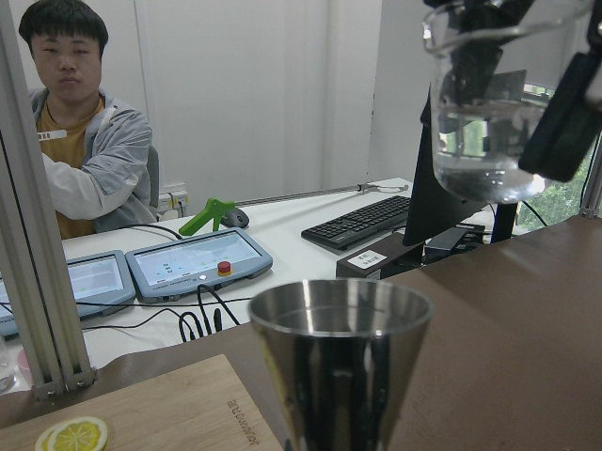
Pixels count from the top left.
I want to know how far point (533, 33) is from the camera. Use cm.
About 15.0 centimeters.
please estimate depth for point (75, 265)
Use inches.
Roughly 38.5 inches from the viewpoint.
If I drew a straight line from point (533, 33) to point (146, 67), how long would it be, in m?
It's about 2.437 meters.
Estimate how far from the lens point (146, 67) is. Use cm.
That's 228.2 centimeters.
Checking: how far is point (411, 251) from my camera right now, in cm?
Somewhere near 101.8 centimeters.
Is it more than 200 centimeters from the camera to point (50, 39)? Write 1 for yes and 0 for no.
0
